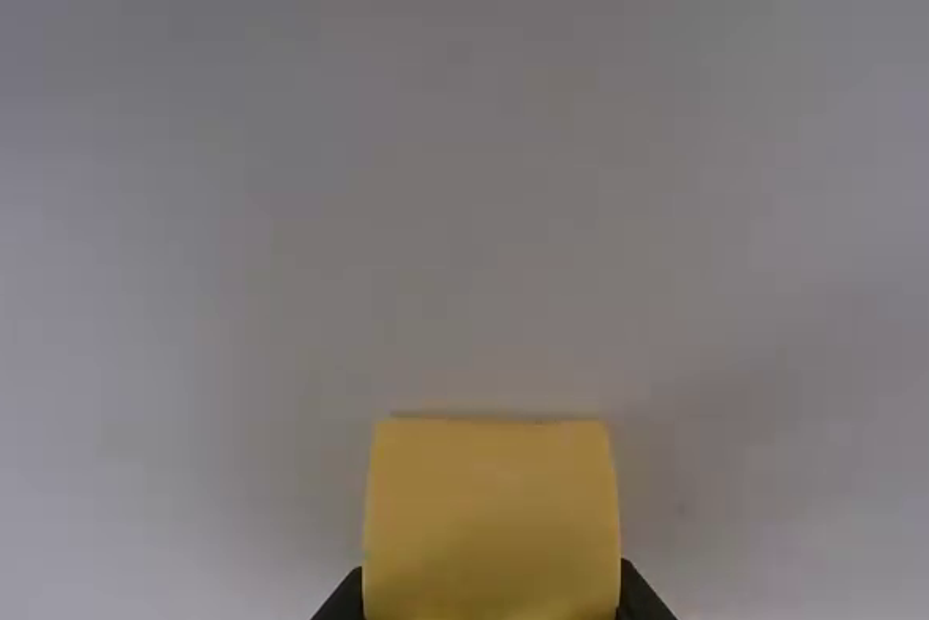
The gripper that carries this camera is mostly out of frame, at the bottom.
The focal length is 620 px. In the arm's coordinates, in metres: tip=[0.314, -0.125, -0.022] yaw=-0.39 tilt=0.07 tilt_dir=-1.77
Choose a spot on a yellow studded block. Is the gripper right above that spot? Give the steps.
Yellow studded block: at (492, 514)
Where the gripper would land: (489, 600)
Offset right in the picture ≈ 0.001 m
Offset up in the picture ≈ 0.024 m
Picture right, in the arm's axes = (cos(yaw), sin(yaw)) = (cos(-0.39), sin(-0.39)) = (0.925, -0.380)
Picture up, in the arm's axes = (-sin(yaw), cos(yaw)) = (0.380, 0.925)
Move = offset right × picture right + offset up × picture up = 0.001 × (0.925, -0.380) + 0.024 × (0.380, 0.925) = (0.010, 0.022) m
Target = tip + move = (0.314, -0.125) + (0.010, 0.022) = (0.324, -0.103) m
Distance to move = √(0.010² + 0.022²) = 0.024 m
Lined up (within 0.02 m)? 0.024 ≥ 0.02, so no
